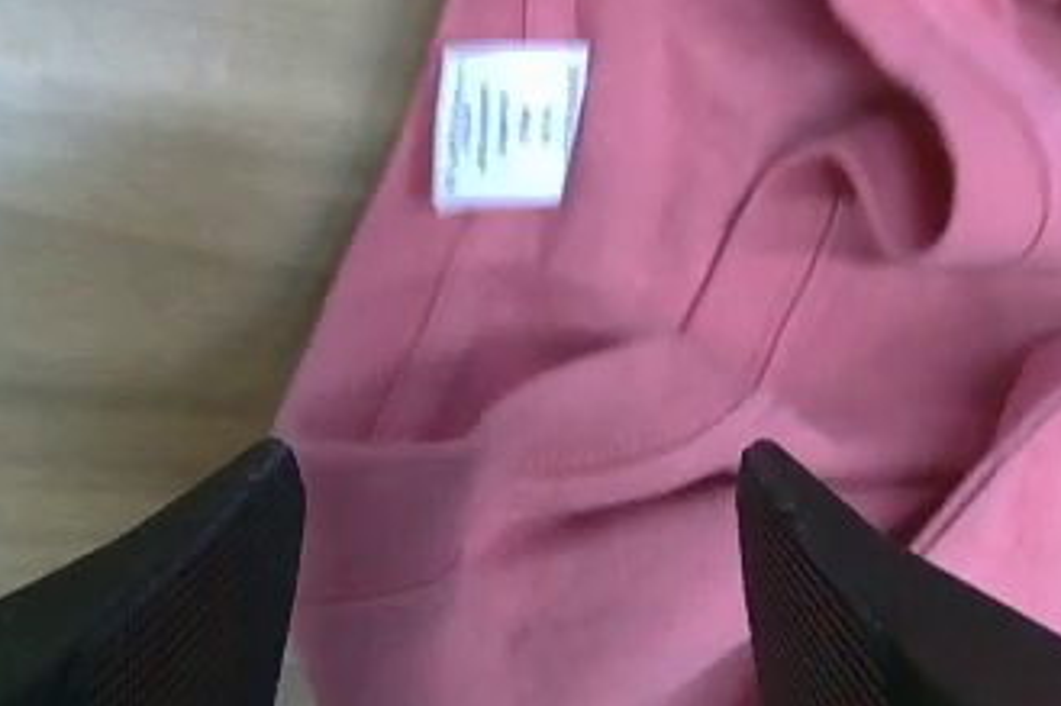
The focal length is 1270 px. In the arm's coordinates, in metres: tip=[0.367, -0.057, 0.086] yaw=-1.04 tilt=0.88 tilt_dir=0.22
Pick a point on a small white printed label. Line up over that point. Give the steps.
Small white printed label: pixel (511, 101)
Spot straight below the gripper: (395, 406)
Error right in the picture ≈ 0.019 m
Error up in the picture ≈ 0.049 m
Picture right, in the arm's axes = (cos(yaw), sin(yaw)) = (cos(-1.04), sin(-1.04)) = (0.506, -0.862)
Picture up, in the arm's axes = (-sin(yaw), cos(yaw)) = (0.862, 0.506)
Move = error right * picture right + error up * picture up = 0.019 * (0.506, -0.862) + 0.049 * (0.862, 0.506) = (0.052, 0.008) m
New position = tip + move = (0.367, -0.057) + (0.052, 0.008) = (0.419, -0.049) m
Distance to move = sqrt(0.052^2 + 0.008^2) = 0.053 m
Lined up before the move (within 0.02 m)? 0.053 >= 0.02, so no
